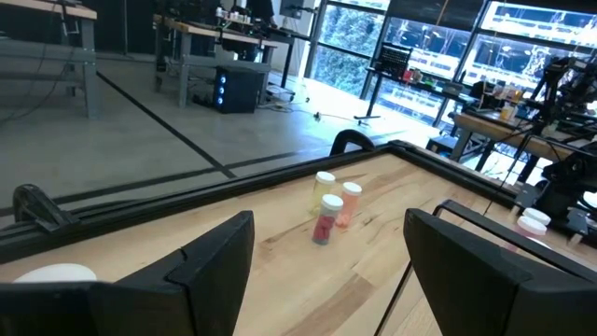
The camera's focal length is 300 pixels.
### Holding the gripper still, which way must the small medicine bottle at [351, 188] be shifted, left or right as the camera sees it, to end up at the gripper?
Left

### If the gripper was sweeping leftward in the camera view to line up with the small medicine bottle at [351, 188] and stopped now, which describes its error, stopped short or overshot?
Overshot

